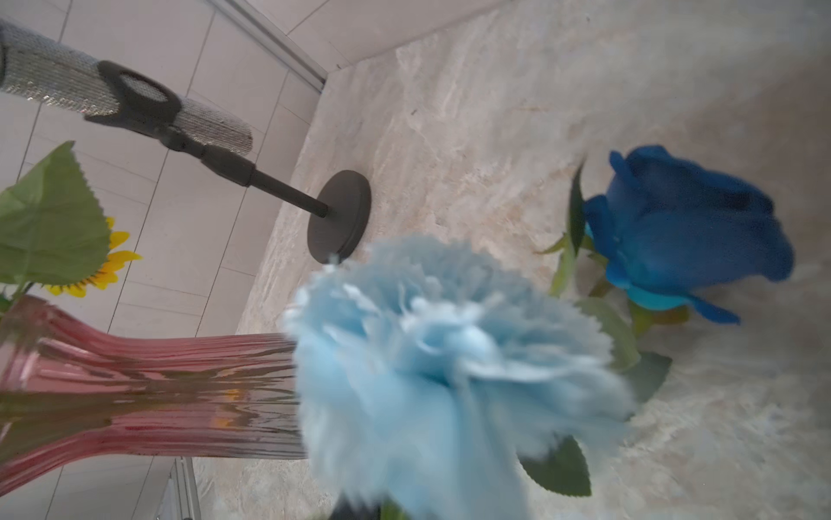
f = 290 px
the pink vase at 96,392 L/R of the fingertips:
Left.
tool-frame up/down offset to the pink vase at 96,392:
Down: 1.6 inches.
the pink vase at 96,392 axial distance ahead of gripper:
2.1 inches.
